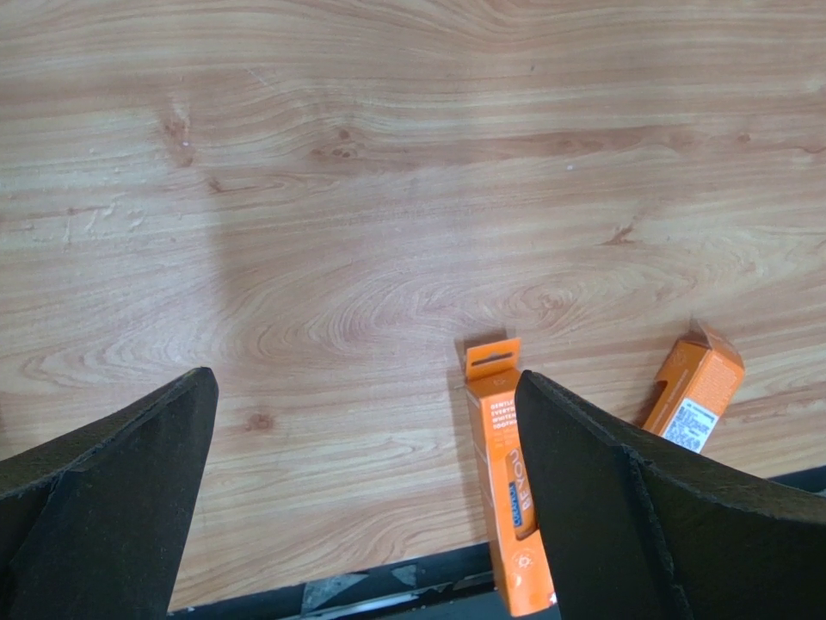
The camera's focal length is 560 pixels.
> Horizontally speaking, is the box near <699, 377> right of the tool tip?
yes
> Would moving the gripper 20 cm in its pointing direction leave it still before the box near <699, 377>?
no
